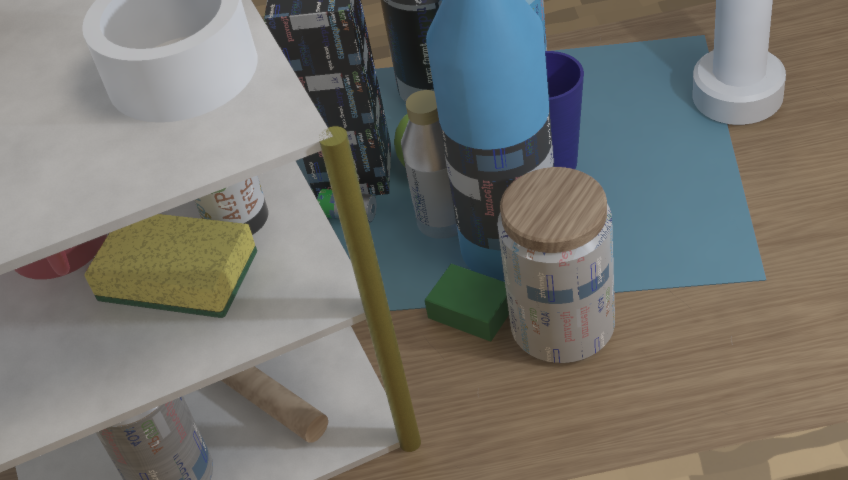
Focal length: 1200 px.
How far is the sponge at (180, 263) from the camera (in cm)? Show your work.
Real span ≈ 10.7 cm
Edges: (97, 252), (246, 272)
Span in pixels = √((246 − 97)² + (272 − 252)²) = 150 px
Distance from the camera = focal length × real span ÷ span in pixels = 1200 × 10.7 ÷ 150 = 85.6 cm
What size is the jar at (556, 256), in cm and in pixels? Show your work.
Real span ≈ 15.9 cm
Edges: (552, 167), (562, 362)
Span in pixels = √((562 − 552)² + (362 − 167)²) = 195 px
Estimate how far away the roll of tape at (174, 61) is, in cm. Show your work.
Real span ≈ 9.8 cm
Edges: (94, 61), (256, 61)
Span in pixels = 256 − 94 = 162 px
Distance from the camera = focal length × real span ÷ span in pixels = 1200 × 9.8 ÷ 162 = 72.6 cm
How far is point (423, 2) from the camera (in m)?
1.103
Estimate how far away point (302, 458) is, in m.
0.929
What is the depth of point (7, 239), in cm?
68.0
